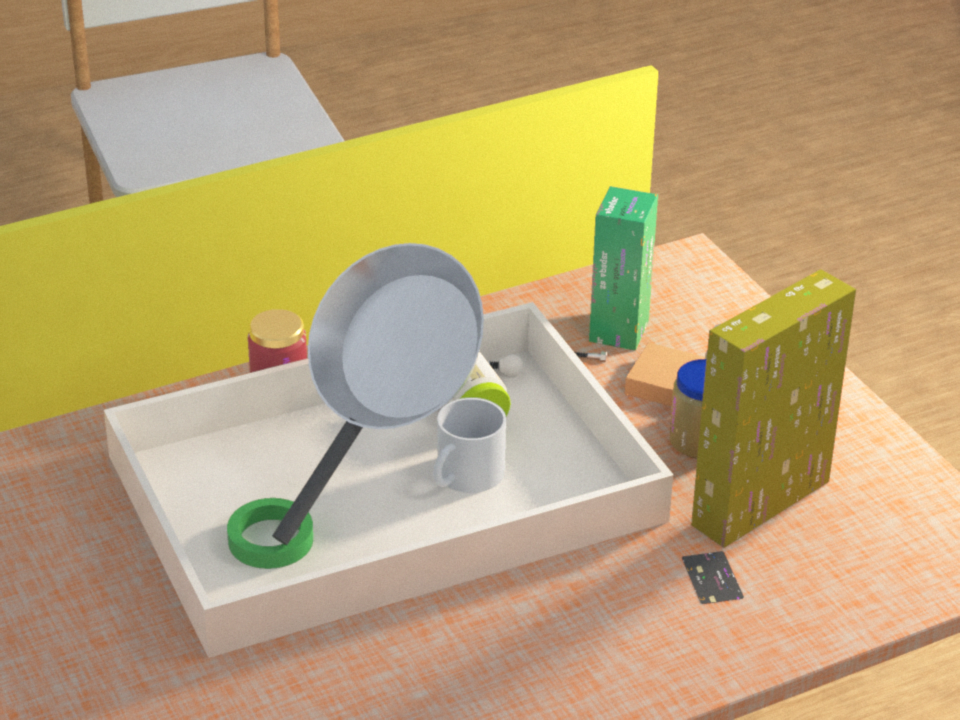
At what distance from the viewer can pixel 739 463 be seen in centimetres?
257.9

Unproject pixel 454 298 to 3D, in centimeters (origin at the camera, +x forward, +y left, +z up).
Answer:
(267.3, 3.2, 7.6)

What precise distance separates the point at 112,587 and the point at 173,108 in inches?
67.04

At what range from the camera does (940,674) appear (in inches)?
140.22

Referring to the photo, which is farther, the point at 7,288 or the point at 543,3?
the point at 543,3

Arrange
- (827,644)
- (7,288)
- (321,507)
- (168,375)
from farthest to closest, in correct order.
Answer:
(168,375) → (7,288) → (321,507) → (827,644)

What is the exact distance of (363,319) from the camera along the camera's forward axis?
8.921 ft

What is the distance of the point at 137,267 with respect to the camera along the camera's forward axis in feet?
9.793

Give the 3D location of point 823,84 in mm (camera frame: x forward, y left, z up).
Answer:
(5142, -816, 655)

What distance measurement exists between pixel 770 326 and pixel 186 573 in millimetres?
732

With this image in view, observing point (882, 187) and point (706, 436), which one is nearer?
point (706, 436)

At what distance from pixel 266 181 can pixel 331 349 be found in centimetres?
39.6

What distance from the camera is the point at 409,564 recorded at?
99.94 inches

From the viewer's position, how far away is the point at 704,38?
209.43 inches

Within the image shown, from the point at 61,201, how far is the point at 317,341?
2135 millimetres

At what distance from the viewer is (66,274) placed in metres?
2.937

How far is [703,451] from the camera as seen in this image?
260.3 cm
